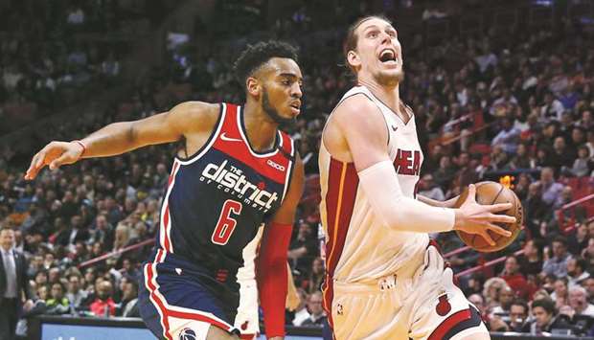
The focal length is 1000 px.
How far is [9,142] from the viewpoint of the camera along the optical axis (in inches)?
841

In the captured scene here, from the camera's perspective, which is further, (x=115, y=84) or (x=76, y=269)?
(x=115, y=84)

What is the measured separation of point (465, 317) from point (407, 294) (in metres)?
0.27

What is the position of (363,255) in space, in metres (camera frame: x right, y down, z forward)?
(0.29, 0.37, 4.33)

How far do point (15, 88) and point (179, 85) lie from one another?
13.0 feet

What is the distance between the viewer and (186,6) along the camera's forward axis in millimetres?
23812

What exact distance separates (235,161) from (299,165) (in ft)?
1.21

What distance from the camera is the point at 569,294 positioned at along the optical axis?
847 cm

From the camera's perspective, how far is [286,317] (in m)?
9.71

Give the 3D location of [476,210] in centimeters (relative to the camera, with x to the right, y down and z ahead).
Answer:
(72, 16, 397)

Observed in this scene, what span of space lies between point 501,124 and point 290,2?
10611 millimetres

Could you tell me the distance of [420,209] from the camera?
397 centimetres

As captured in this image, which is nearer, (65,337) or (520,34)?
(65,337)

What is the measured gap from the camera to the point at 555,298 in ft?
29.3

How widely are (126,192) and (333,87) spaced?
160 inches

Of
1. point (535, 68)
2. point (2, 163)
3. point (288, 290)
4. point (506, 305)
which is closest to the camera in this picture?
point (288, 290)

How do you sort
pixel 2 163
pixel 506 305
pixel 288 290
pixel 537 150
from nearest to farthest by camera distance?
pixel 288 290 → pixel 506 305 → pixel 537 150 → pixel 2 163

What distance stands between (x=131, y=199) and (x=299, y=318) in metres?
6.53

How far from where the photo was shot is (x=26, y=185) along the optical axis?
18.5m

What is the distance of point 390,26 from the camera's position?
4.52m

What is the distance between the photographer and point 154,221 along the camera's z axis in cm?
1493

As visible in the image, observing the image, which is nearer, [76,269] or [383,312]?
[383,312]

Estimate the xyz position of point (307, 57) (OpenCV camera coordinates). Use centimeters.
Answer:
(20, -225, 1997)
